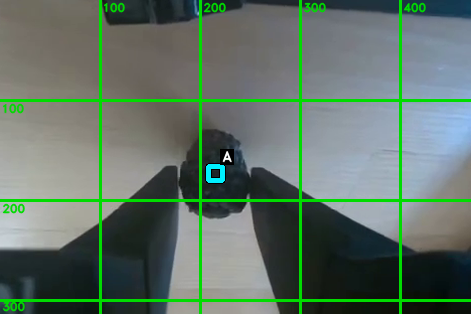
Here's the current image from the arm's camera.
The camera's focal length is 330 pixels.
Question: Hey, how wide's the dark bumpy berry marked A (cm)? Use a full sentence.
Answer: To fit around the dark bumpy berry marked A, the fingers should spread 2.2 cm.

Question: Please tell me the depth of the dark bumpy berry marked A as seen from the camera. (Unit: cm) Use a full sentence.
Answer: From where the picture was taken, the dark bumpy berry marked A is about 9.9 cm away.

